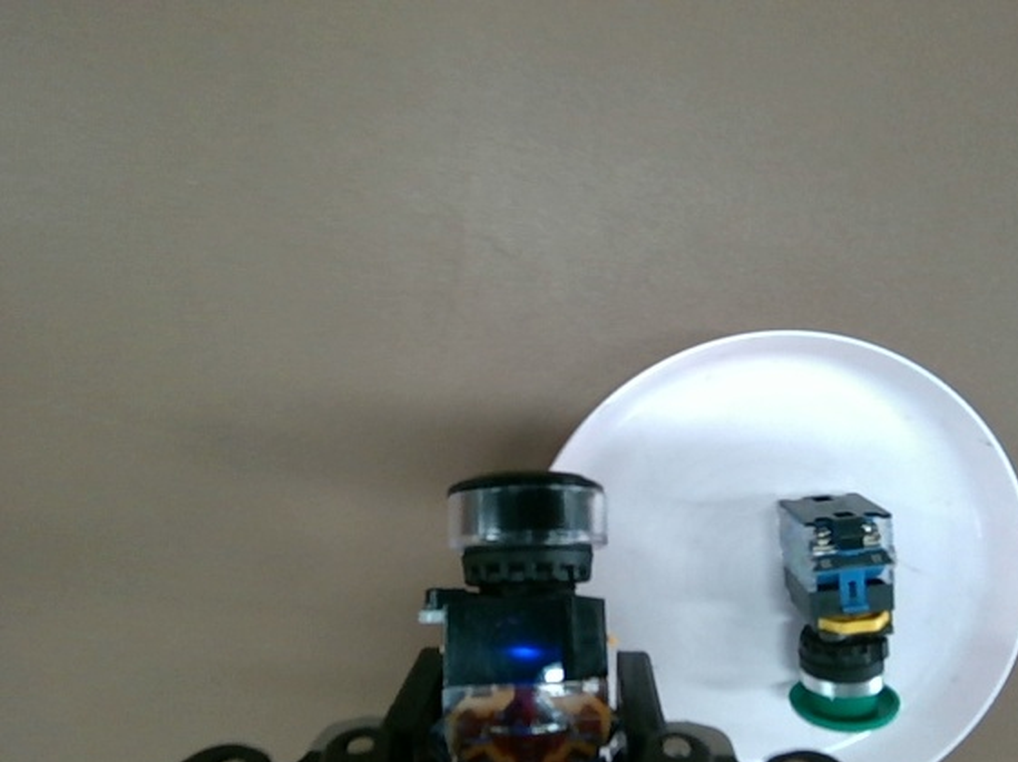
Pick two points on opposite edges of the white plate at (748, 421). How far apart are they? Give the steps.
Real size ~ 18.1 cm
Edge pixels: (678, 354), (949, 749)
Apparent size = sqrt((949 - 678)**2 + (749 - 354)**2) = 479 px
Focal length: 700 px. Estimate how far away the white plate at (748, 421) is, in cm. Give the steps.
Depth = focal length * real size / apparent size = 700 * 18.1 / 479 = 26.5 cm
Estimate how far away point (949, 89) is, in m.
0.245
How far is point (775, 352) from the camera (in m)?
0.249
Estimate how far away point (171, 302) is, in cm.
25.5
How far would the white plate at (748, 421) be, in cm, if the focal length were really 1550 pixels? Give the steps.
Depth = focal length * real size / apparent size = 1550 * 18.1 / 479 = 58.6 cm
